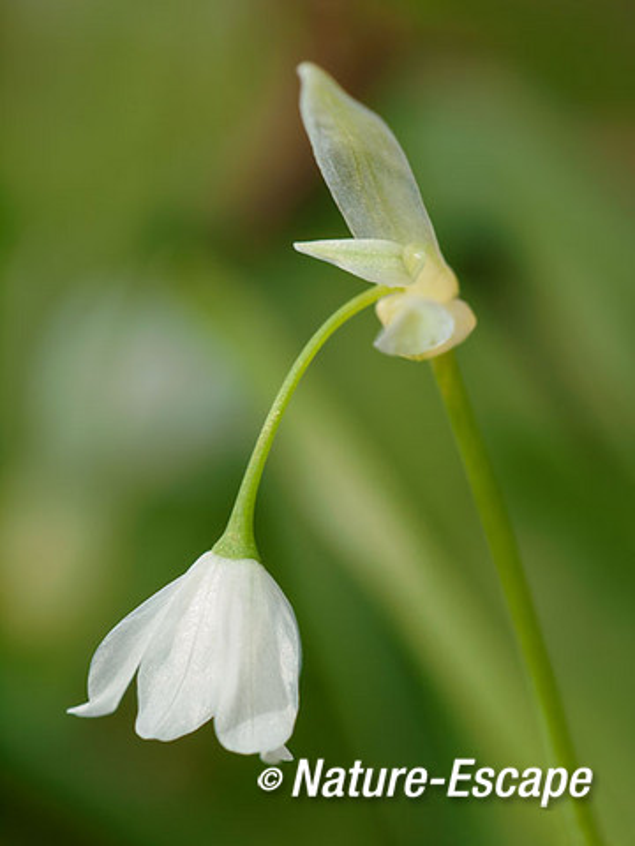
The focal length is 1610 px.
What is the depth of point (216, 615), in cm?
9.5
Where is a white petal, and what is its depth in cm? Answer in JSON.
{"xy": [258, 665], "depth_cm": 9.4}
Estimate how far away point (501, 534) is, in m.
0.100
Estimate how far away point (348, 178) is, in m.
0.096
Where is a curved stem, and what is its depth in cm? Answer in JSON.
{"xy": [263, 445], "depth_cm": 9.2}
